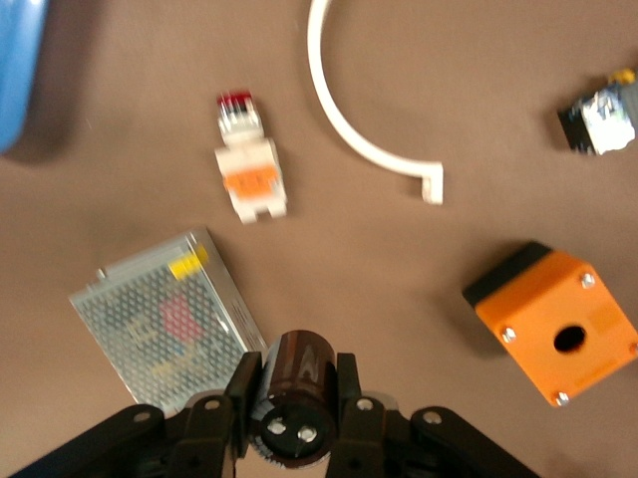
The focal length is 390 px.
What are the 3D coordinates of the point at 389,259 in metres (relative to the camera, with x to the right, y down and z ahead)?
(0.051, 0.012, 0.296)

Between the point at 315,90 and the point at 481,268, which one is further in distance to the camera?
the point at 481,268

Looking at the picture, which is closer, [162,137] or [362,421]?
[362,421]

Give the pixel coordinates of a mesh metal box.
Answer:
(164,319)

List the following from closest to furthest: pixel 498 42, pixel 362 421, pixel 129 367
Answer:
pixel 362 421 → pixel 498 42 → pixel 129 367

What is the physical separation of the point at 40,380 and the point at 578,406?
0.46 m

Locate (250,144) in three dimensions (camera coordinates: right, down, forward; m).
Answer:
(-0.046, -0.064, 0.249)

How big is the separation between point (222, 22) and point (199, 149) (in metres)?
0.09

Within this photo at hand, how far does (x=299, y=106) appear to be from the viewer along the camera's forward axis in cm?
26.6

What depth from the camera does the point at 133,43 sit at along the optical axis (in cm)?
25.5

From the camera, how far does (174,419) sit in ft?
0.39

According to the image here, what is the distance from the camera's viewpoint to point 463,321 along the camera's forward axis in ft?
1.02

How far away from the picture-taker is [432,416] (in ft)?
0.36

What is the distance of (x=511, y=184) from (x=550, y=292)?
0.276 ft

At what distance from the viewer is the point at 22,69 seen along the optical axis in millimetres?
233

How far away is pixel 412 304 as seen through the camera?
0.31 metres

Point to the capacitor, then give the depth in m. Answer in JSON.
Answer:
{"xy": [299, 367], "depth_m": 0.136}

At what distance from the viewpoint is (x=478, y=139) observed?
0.894 ft

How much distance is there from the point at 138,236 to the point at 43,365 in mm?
147
